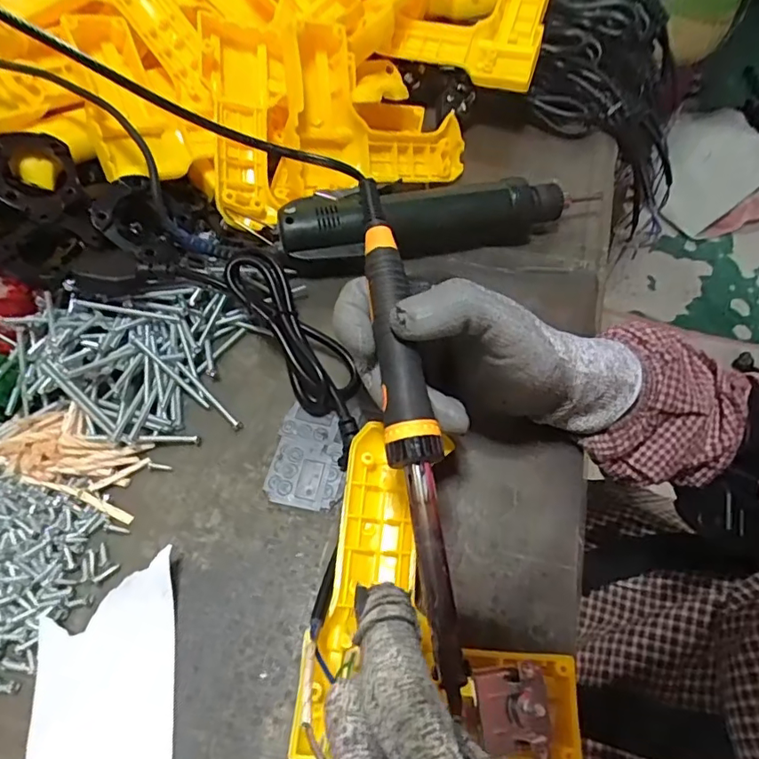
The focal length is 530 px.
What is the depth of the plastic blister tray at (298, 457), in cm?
31.2
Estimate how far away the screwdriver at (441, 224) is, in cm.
39.8
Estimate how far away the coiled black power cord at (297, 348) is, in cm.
33.0
